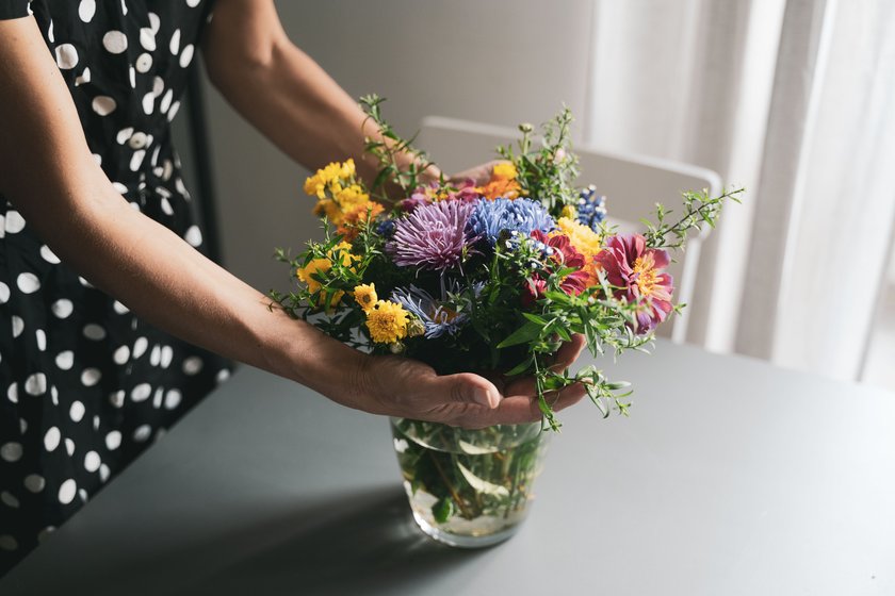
Could you estimate how far the glass vase is from the camera? I need it in cm. Number only. 105.4
From the camera, how far is the purple chrysanthemum? I need it in cm. Number only. 97.4
Could you estimate how much farther the white chair seen at column 600, row 171 is from the camera than the bouquet of flowers seen at column 483, row 291? I need it in cm. Number only. 54.4
How much distance separates the camera from the pink flower seen at column 638, row 278? I need it in cm. Number only. 94.7
How much distance separates the camera from point column 310, row 327? I need it in cm. Number only. 104.9
Please tell me the depth of point column 533, row 267 as seen from the camera. I need it in cm. Number only. 93.6
Determine whether point column 115, row 268 is positioned at a distance of less than 69 centimeters from the camera. Yes or no? no
What's the straight distance from the white chair seen at column 600, row 171 over to the bouquet of flowers seen at column 483, row 291? I need it in cm. Number only. 57.8
